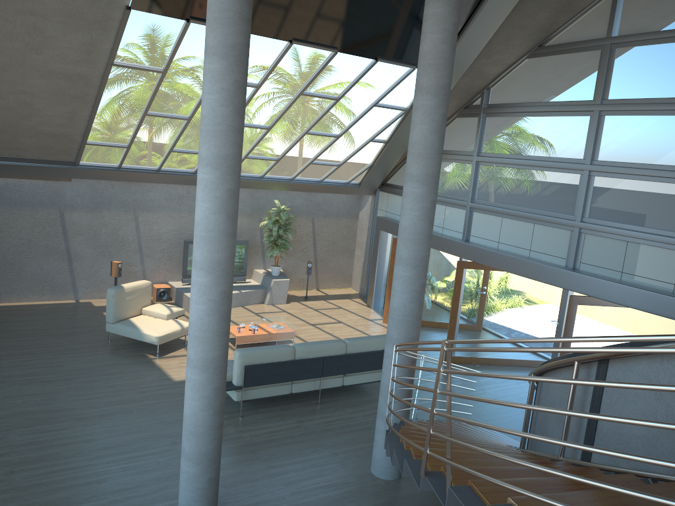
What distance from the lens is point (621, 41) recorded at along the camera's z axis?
333 inches

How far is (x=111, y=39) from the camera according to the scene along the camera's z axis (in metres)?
7.90

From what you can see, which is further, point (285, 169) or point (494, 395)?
point (285, 169)

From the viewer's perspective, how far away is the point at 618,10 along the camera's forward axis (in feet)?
28.0

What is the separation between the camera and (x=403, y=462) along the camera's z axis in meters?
3.81

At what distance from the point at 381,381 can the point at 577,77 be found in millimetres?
5829

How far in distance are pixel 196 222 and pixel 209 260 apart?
36 centimetres

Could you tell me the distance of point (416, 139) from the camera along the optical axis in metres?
6.23

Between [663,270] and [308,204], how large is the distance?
9.06 metres

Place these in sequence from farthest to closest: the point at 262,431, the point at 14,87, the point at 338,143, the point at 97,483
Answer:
the point at 338,143, the point at 14,87, the point at 262,431, the point at 97,483

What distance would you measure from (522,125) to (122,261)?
350 inches

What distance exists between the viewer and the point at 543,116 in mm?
9716

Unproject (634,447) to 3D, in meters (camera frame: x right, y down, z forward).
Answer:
(1.75, 1.15, 3.45)

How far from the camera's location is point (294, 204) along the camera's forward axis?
15056 mm

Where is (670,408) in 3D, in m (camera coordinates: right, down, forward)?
(1.82, 0.85, 3.20)

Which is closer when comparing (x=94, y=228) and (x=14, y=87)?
(x=14, y=87)

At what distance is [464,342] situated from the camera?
281cm

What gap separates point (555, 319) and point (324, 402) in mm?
5110

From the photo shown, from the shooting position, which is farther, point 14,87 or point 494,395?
point 494,395

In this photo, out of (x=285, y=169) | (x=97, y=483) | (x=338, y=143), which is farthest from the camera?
(x=285, y=169)

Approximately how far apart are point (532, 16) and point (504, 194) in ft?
9.82

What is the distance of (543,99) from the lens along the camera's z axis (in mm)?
9711

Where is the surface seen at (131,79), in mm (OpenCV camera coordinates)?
(-3098, -2612, 8791)
